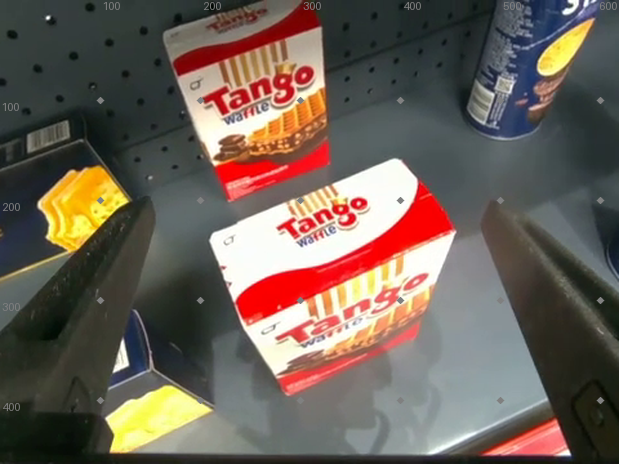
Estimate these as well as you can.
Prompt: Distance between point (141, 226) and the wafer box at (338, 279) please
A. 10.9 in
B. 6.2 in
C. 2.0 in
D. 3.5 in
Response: D. 3.5 in

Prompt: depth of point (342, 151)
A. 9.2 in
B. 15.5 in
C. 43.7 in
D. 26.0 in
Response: B. 15.5 in

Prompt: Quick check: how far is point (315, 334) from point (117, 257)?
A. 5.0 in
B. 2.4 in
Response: A. 5.0 in

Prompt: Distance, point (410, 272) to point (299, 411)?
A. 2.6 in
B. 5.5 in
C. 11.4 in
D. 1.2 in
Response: B. 5.5 in

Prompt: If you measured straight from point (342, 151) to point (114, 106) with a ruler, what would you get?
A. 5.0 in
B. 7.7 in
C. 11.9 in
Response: B. 7.7 in

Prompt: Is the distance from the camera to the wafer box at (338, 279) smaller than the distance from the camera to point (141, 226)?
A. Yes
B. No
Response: B. No

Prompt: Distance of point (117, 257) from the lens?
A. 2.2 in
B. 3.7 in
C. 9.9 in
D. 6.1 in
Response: B. 3.7 in

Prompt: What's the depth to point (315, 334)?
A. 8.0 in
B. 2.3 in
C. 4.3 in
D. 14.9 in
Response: A. 8.0 in

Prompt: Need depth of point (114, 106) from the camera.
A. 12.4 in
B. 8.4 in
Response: A. 12.4 in

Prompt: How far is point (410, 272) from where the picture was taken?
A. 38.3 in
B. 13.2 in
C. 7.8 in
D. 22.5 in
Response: C. 7.8 in

